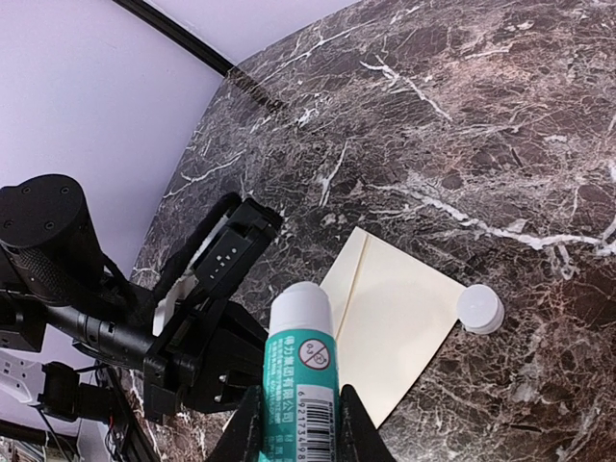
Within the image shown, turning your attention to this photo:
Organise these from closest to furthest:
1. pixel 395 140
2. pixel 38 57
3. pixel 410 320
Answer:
pixel 410 320, pixel 395 140, pixel 38 57

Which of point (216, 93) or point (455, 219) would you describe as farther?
point (216, 93)

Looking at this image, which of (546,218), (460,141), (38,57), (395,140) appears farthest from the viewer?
(38,57)

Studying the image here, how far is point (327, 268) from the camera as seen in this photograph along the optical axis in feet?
0.86

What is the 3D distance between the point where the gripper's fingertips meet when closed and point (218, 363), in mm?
101

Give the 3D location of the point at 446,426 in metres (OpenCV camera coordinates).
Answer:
(0.082, 0.109, 0.150)

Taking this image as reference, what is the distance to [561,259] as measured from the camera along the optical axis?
0.464 feet

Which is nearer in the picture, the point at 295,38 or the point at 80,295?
the point at 80,295

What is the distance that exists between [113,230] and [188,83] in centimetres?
38.7

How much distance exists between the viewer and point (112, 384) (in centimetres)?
47.2

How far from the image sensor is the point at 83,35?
529 mm

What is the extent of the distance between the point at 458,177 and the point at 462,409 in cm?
15.0

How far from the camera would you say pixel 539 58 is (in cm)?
18.7

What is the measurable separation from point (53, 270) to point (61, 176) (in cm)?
6.0

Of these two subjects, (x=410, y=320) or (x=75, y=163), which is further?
(x=75, y=163)

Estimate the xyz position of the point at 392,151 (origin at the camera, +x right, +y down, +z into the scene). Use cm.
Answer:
(7.8, -6.7, 26.3)

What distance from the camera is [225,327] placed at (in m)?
0.20

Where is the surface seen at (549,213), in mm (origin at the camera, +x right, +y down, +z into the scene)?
(147, -11, 155)

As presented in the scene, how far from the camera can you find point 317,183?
0.31 m

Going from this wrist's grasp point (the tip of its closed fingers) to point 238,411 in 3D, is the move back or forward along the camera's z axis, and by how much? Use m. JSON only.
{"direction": "back", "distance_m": 0.018}

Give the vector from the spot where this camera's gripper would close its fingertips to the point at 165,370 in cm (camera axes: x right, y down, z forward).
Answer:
(-7.1, 2.1, 5.9)

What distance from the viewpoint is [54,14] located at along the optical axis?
1.551ft

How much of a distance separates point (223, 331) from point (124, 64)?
69.4 cm

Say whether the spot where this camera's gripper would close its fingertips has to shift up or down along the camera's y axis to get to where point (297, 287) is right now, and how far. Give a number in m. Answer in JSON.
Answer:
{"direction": "up", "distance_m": 0.033}

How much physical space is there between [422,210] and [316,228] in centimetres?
10.0

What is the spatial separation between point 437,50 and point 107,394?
660 millimetres

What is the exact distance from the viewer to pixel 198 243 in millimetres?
170
